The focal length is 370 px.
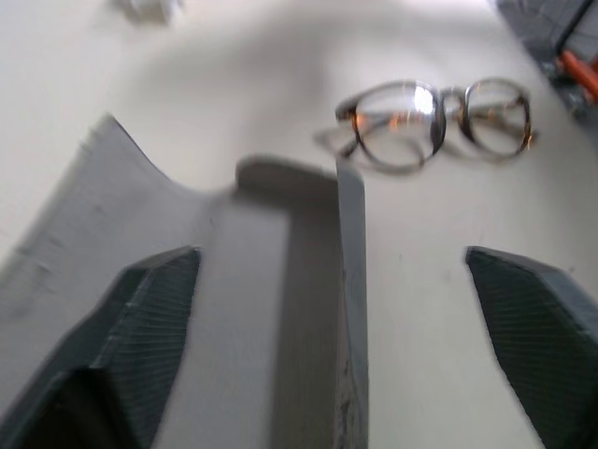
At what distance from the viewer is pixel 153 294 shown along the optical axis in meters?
0.07

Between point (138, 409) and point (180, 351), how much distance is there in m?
0.02

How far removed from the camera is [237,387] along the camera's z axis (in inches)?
4.94

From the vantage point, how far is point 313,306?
0.15 m

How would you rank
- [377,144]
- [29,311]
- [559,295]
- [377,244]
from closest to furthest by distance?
[559,295]
[29,311]
[377,244]
[377,144]

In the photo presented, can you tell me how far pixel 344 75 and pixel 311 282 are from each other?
16.4 centimetres

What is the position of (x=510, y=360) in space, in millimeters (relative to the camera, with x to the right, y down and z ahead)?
(46, 29, 80)

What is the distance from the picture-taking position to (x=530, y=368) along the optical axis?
0.07 metres

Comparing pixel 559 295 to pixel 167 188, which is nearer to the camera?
pixel 559 295

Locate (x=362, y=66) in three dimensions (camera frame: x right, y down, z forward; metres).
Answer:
(0.045, -0.114, 0.261)

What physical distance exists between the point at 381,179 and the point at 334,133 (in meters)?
0.04

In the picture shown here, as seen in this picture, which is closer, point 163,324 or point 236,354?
point 163,324

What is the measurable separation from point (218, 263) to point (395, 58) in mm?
212

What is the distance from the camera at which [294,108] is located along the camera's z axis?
0.23 meters

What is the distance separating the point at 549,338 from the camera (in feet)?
0.22

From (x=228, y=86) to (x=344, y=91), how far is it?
0.245ft

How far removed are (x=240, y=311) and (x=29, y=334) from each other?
0.238ft

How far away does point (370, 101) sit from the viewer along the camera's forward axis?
236 mm

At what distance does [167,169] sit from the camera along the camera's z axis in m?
0.18

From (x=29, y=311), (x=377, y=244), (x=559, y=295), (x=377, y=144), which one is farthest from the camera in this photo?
(x=377, y=144)

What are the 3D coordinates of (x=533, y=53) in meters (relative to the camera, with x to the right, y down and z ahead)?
(0.192, -0.143, 0.299)

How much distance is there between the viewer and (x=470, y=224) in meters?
0.18

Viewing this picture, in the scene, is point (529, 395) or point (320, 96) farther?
point (320, 96)
